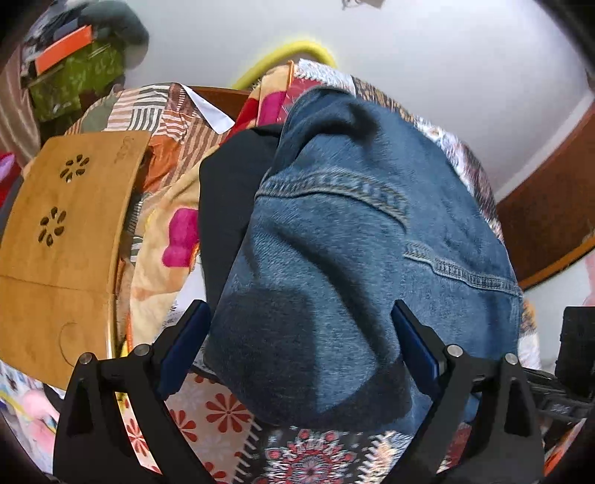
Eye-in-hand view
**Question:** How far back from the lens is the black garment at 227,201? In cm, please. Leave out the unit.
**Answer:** 18

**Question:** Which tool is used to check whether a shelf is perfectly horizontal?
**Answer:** a spirit level

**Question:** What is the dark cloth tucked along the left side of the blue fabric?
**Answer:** a piece of black clothing

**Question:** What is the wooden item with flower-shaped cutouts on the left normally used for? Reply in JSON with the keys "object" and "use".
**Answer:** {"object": "small wooden folding table", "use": "holding a laptop, books or food while sitting on a bed or the floor"}

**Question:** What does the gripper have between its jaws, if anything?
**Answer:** blue denim clothing

